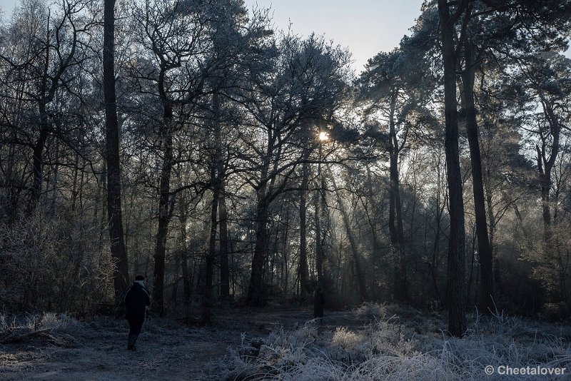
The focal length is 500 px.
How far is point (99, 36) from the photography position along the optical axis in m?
17.3

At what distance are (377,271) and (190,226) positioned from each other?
23.1 metres

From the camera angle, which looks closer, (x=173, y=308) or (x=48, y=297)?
(x=48, y=297)

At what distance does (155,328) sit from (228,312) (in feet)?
20.3

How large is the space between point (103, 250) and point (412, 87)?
13.2m

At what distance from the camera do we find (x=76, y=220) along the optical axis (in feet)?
46.5

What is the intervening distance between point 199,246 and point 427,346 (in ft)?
33.4

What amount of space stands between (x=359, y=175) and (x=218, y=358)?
56.6ft

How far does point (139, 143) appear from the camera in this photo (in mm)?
15375

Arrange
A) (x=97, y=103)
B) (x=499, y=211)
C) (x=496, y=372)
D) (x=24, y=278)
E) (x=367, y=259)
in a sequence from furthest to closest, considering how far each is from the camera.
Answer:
(x=367, y=259), (x=499, y=211), (x=97, y=103), (x=24, y=278), (x=496, y=372)

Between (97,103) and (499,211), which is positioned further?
(499,211)

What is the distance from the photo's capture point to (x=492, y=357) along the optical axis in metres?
6.31

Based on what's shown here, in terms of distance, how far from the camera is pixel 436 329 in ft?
55.1

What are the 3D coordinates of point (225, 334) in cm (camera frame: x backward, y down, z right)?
(-1434, 413, -173)

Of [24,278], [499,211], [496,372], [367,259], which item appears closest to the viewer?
[496,372]

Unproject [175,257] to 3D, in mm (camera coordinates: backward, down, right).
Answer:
(-16078, 2172, -3551)

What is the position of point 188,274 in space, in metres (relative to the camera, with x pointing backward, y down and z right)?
(-17.33, 2.91, -3.38)

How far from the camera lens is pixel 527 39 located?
15.7m

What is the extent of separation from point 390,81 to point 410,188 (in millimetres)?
14420

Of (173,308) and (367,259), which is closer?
(173,308)

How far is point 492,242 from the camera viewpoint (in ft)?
104

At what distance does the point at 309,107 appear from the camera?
19.6m

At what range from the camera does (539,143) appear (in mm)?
33156
